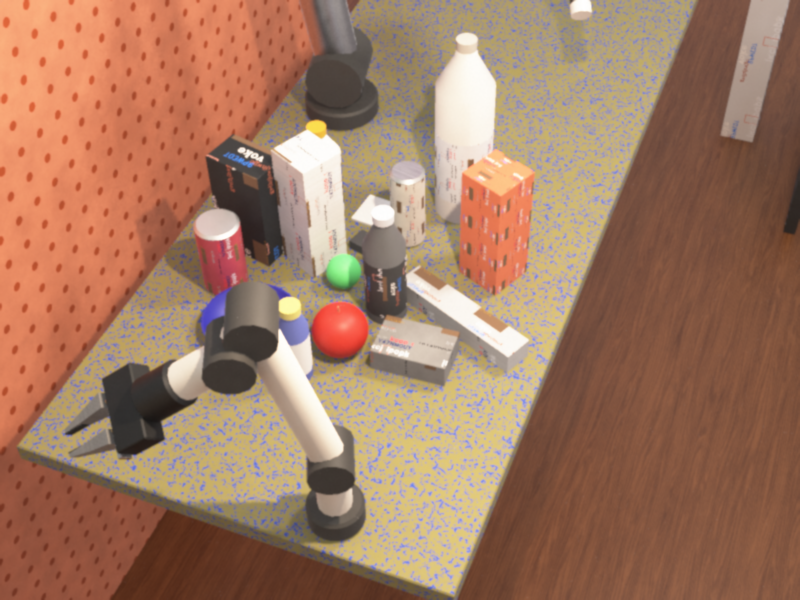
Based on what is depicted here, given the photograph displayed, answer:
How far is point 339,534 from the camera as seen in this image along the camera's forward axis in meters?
1.413

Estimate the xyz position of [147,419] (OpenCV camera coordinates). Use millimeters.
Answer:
(-270, 128, 1239)

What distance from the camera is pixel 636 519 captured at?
2476 millimetres

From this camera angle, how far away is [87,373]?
162.3 cm

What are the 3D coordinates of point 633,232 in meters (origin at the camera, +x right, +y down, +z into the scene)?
(0.624, -0.180, 3.098)

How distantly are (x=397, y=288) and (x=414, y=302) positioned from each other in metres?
0.069

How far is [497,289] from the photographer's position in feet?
5.603

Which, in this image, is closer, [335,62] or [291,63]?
[335,62]

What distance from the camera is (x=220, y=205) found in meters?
1.736

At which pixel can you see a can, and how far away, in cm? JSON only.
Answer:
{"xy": [408, 200], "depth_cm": 171.5}

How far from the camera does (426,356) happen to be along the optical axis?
158.3 cm

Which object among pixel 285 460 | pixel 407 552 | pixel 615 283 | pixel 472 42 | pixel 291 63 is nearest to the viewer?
pixel 407 552

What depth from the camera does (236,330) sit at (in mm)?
1149

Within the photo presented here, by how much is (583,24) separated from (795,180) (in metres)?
1.287

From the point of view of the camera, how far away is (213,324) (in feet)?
3.946

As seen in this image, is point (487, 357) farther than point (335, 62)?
No

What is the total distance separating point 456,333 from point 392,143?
1.582 ft

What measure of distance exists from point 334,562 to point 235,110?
117.2 cm
